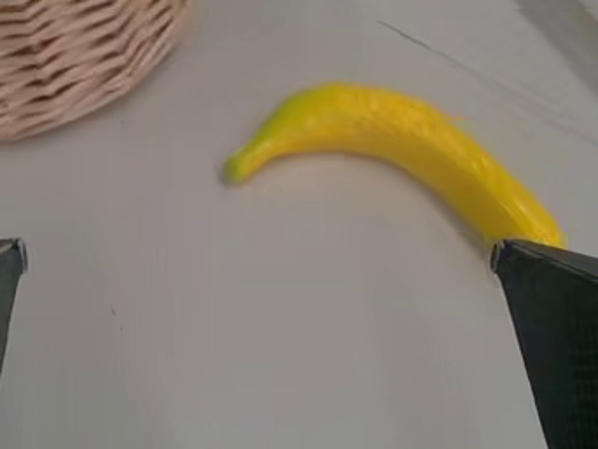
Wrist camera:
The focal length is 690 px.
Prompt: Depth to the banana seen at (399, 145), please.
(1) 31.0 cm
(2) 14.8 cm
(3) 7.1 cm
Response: 1

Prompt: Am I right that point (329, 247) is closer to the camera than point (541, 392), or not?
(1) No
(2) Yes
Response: 1

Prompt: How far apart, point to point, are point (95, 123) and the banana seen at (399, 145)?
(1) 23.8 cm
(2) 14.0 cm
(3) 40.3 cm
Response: 2

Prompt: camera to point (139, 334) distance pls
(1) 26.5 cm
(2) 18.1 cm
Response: 1

